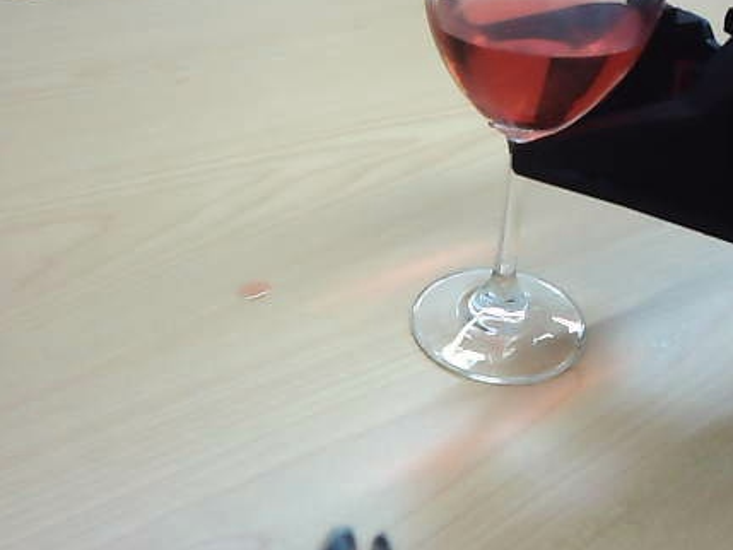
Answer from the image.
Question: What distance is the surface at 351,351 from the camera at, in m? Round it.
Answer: I'd say 0.32 meters.

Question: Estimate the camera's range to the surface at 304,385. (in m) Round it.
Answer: Depth: 0.30 meters.

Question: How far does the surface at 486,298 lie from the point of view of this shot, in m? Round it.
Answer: The depth is 0.34 meters.

